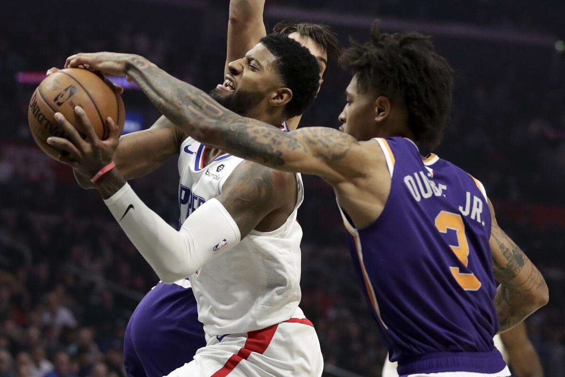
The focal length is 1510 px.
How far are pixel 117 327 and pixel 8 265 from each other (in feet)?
9.80

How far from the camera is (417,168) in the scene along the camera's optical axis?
5.27 meters

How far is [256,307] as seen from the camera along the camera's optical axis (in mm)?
6414

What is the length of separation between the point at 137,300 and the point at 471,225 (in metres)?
16.9

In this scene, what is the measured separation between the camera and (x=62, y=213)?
26.1 m

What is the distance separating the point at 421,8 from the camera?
37156 millimetres

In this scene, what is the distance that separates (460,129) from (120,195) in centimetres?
2951

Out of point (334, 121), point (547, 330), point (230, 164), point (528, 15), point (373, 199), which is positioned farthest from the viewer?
point (528, 15)

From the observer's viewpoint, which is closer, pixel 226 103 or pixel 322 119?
pixel 226 103

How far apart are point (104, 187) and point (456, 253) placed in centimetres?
125

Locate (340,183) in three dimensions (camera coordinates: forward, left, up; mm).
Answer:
(5164, -198, 17)

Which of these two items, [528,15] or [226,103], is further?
[528,15]

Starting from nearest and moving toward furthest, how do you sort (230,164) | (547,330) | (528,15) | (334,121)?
(230,164) → (547,330) → (334,121) → (528,15)

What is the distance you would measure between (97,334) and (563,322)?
28.6 ft

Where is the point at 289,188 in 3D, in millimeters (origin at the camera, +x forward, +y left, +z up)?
(6273, -30, -1)

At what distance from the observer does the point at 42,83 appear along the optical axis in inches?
231

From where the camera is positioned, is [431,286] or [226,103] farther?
[226,103]

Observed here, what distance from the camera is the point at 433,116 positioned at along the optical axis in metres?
5.59

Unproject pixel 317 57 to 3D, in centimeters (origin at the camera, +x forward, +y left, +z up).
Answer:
(830, -19, 72)

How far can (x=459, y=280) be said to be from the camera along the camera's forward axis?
17.1 ft

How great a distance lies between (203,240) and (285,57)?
1585 mm

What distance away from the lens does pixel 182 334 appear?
730 cm

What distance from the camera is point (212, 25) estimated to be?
3553 cm
